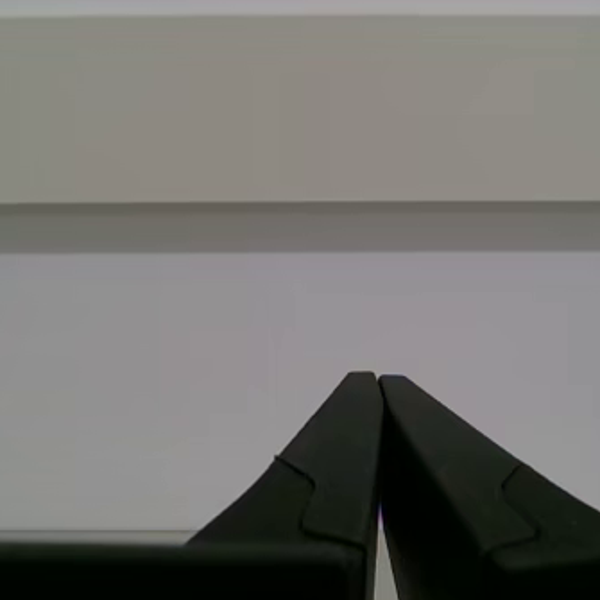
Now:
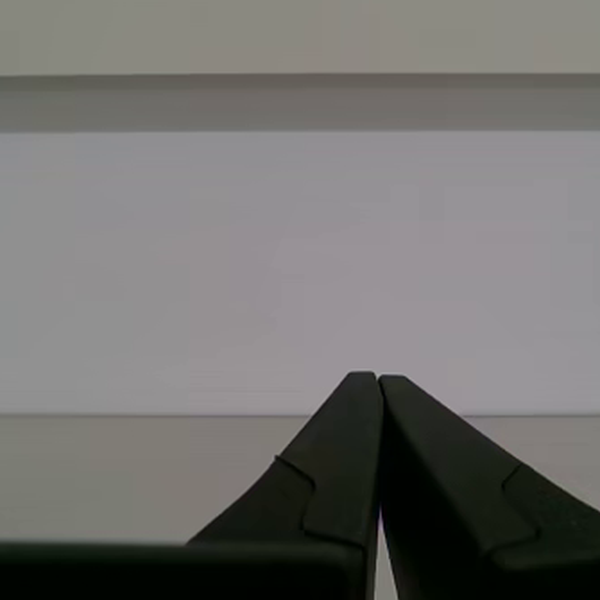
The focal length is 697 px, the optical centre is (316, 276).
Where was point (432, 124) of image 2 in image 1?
[429, 246]
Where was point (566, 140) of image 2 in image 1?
[562, 260]
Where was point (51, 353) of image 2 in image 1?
[48, 468]
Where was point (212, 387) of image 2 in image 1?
[210, 501]
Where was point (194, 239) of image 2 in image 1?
[193, 357]
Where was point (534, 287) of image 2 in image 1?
[534, 401]
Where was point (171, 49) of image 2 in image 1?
[171, 182]
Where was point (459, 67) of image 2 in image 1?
[455, 197]
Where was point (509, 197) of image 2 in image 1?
[507, 315]
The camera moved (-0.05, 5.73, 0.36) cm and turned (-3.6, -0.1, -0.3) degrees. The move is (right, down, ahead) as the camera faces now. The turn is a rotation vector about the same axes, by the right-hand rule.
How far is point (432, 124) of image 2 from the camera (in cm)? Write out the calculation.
Same point in image 1: (429, 246)
Lens distortion: small
With the camera's turn undone = (429, 246) rotated by (3.6, 0.1, 0.3) degrees = (431, 203)
Shift in y = 203 − 124 = 79 px
Pixels from centre = 203 − 276 = -73 px
Depth = (focal length × move down − pixels from centre × move ahead) / shift = (697 × 5.73 − (-73) × 0.36) / 79 = (3993.81 − (-26.28)) / 79 = 4020.09 / 79 = 50.9 cm
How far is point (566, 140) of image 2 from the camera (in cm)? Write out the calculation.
Same point in image 1: (562, 260)
Lens distortion: small
With the camera's turn undone = (562, 260) rotated by (3.6, 0.1, 0.3) degrees = (564, 217)
Shift in y = 217 − 140 = 77 px
Pixels from centre = 217 − 276 = -59 px
Depth = (focal length × move down − pixels from centre × move ahead) / shift = (697 × 5.73 − (-59) × 0.36) / 77 = (3993.81 − (-21.24)) / 77 = 4015.05 / 77 = 52.1 cm
